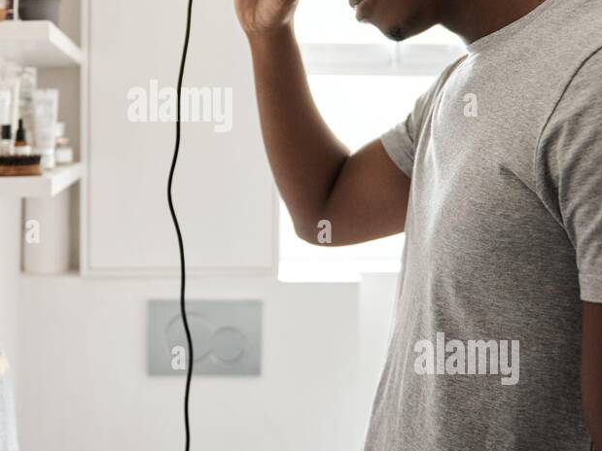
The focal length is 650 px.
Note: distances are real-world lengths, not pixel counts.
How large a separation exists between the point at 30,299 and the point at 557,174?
123 centimetres

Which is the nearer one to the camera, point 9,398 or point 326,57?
point 9,398

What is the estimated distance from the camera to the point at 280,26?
0.83 m

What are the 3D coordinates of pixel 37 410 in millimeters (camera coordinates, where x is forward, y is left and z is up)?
(1447, 598, -421)

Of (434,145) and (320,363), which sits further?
(320,363)

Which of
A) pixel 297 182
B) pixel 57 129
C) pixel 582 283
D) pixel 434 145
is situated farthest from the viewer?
pixel 57 129

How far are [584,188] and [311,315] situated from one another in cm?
109

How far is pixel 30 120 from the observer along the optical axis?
112 cm

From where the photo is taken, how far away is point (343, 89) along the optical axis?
170cm

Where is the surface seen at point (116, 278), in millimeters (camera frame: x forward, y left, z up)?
(1458, 423, -122)

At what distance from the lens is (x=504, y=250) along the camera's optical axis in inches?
21.8

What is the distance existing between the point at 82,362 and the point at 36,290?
194 millimetres

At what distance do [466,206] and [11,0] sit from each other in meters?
0.86

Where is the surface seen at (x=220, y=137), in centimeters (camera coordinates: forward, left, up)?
(147, 19, 20)

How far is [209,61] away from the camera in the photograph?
1.44 metres

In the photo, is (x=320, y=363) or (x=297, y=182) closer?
(x=297, y=182)

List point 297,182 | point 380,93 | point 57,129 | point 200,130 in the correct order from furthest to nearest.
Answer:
point 380,93
point 200,130
point 57,129
point 297,182

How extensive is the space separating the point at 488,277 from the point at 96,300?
42.9 inches

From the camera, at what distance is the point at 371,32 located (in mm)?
1660

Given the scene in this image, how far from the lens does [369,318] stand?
168cm

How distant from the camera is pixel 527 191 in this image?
1.76ft

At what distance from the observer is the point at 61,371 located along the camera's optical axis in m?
1.45

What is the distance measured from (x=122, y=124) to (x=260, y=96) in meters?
0.66
